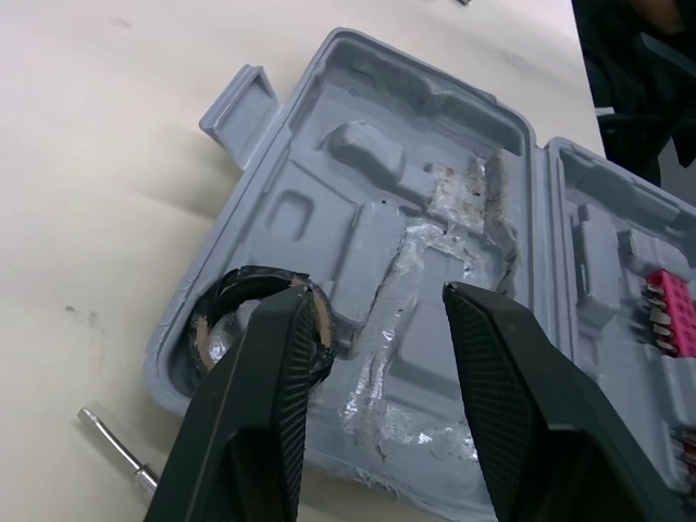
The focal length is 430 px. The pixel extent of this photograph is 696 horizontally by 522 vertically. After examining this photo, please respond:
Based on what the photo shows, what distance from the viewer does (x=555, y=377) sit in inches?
2.40

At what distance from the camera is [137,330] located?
5.34 inches

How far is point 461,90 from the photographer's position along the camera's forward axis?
0.735 feet

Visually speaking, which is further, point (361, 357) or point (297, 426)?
point (361, 357)

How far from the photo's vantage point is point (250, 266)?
0.442ft

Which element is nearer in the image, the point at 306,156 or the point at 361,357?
the point at 361,357

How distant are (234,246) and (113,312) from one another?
4.4 cm

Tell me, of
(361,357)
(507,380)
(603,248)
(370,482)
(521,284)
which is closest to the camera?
(507,380)

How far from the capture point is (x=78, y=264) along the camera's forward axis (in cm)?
14.2

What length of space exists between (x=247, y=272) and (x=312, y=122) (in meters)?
0.087

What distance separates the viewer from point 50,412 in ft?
0.389

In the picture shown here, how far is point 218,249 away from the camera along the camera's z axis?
13.7 centimetres

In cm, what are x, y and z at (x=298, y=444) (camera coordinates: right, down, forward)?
(-0.8, 3.0, 7.0)

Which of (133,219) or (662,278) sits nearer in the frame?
(133,219)

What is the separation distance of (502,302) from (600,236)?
15.9 cm

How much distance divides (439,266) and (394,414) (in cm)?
6.4

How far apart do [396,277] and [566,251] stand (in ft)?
0.270

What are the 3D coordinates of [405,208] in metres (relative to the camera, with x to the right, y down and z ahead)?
(0.026, -0.023, 0.183)

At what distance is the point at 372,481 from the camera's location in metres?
0.118

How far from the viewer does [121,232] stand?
0.498 feet

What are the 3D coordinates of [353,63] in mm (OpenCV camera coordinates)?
(5, -102, 216)

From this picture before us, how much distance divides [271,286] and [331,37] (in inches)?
5.20

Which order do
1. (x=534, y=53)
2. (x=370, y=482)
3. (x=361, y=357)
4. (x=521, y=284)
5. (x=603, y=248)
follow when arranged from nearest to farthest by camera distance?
1. (x=370, y=482)
2. (x=361, y=357)
3. (x=521, y=284)
4. (x=603, y=248)
5. (x=534, y=53)
